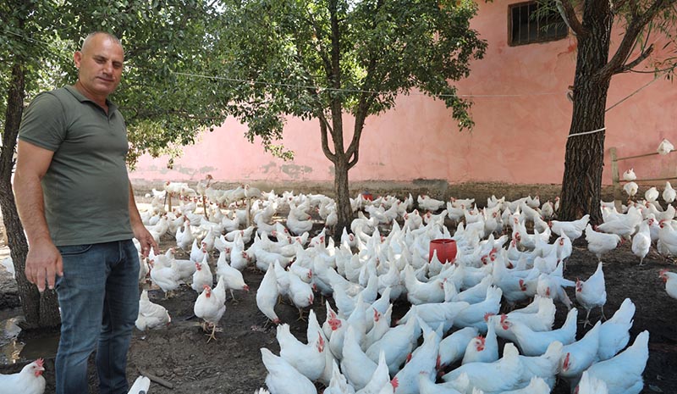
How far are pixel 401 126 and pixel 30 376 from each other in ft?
31.5

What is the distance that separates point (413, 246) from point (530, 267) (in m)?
1.29

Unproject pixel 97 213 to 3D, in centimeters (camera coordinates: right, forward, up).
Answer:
(-119, 209, -8)

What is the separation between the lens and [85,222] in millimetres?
2055

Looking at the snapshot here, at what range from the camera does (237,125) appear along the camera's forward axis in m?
13.6

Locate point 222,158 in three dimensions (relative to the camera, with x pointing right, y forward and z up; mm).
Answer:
(-3832, 14031, 1263)

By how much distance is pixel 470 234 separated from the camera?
575cm

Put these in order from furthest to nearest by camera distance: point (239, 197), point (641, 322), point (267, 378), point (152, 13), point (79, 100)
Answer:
point (239, 197) → point (641, 322) → point (152, 13) → point (267, 378) → point (79, 100)

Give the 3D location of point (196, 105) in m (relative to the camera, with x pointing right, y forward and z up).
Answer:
(-1.53, 4.56, 0.99)

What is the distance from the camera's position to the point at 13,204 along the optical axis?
3777mm

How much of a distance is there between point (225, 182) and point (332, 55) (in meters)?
8.00

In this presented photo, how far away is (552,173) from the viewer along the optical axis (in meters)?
9.28

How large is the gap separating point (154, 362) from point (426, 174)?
8549mm

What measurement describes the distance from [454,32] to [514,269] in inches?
181

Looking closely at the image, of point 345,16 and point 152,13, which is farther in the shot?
point 345,16

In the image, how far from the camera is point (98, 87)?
2121 millimetres

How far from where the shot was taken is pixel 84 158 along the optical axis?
2057mm

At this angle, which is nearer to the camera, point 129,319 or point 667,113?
point 129,319

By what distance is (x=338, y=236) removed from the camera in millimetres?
8047

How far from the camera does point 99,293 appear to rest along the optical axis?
6.88 ft

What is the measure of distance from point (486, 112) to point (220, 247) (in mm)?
6935

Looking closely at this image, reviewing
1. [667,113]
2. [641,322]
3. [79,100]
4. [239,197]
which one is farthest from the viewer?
[239,197]

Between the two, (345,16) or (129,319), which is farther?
(345,16)
